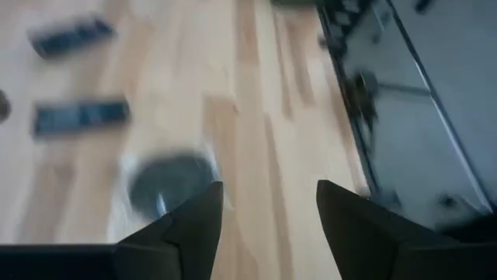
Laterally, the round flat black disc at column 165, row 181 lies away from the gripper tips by 11 cm to the left.
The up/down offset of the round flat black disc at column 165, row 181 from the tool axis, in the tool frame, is 9 cm down.
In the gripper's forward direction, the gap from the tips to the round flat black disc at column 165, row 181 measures 17 cm.
